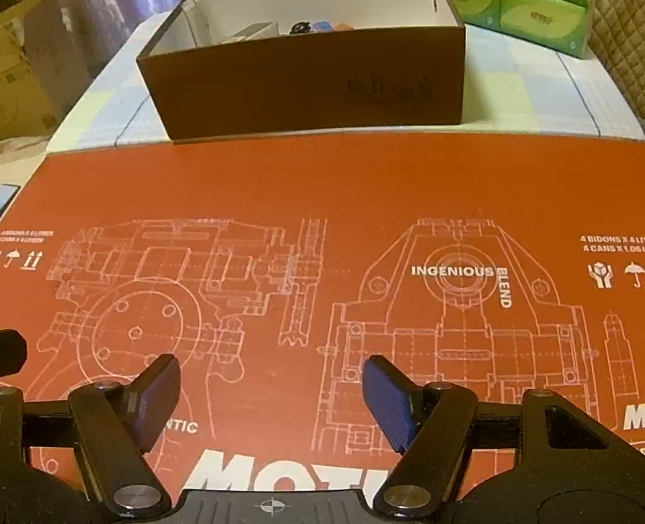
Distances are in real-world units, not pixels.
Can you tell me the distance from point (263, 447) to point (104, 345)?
166mm

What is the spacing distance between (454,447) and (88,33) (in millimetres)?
2122

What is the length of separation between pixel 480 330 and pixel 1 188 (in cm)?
92.1

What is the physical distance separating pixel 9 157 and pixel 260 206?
3.555ft

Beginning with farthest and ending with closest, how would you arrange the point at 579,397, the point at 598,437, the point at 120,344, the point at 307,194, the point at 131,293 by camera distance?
the point at 307,194 → the point at 131,293 → the point at 120,344 → the point at 579,397 → the point at 598,437

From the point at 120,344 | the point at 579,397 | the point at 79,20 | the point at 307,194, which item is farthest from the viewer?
the point at 79,20

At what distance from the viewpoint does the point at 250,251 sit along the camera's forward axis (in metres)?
0.398

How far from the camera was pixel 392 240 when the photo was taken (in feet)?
1.270

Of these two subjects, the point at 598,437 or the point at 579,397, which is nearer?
the point at 598,437

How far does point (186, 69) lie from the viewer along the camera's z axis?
43.5cm

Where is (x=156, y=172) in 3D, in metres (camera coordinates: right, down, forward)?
(-0.186, -0.102, 0.489)

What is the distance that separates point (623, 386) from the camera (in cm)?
27.7

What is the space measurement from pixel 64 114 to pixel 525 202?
1.295 metres

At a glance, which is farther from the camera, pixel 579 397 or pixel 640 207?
pixel 640 207

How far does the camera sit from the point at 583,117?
1.514 feet

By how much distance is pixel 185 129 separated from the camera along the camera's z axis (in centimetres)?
50.3

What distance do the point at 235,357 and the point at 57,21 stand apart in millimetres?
1337

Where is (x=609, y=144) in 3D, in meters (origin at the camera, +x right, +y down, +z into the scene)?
(0.325, -0.128, 0.431)

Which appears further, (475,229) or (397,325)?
(475,229)

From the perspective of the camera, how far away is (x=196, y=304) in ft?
1.209

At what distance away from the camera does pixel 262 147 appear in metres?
0.490

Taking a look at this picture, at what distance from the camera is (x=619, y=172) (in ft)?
1.327

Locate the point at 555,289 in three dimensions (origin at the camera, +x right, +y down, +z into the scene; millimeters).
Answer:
(188, 22, 336)
